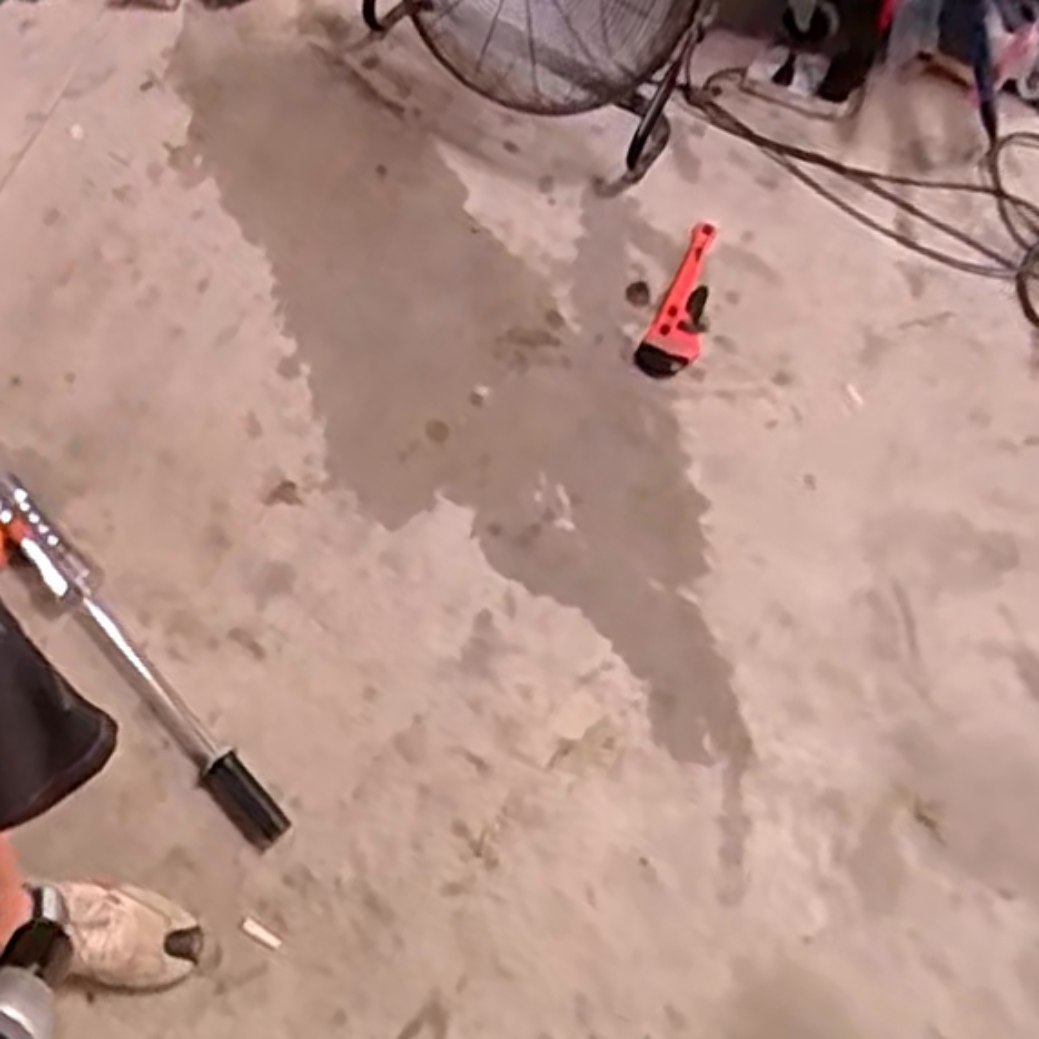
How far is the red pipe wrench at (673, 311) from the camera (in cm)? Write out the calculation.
Edges: (715, 227), (645, 374)
Actual span across the view ≈ 22.3 cm
Apparent span = √((715 − 645)² + (374 − 227)²) = 163 px
Focal length ≈ 1190 px
Distance = focal length × actual span / apparent span = 1190 × 22.3 / 163 = 162.8 cm
